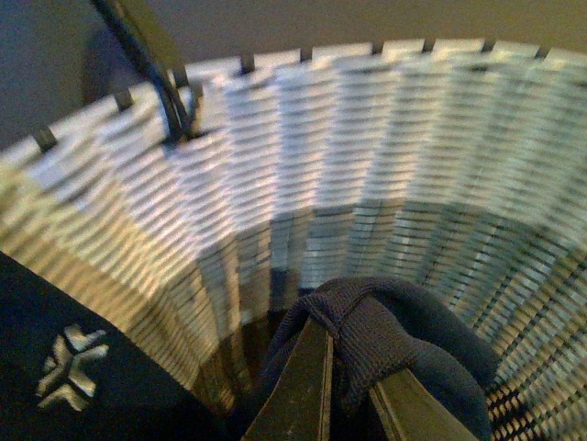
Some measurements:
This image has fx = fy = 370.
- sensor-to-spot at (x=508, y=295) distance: 0.304 m.
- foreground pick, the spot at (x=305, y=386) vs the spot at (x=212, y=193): The spot at (x=305, y=386).
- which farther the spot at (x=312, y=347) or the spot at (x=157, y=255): The spot at (x=157, y=255).
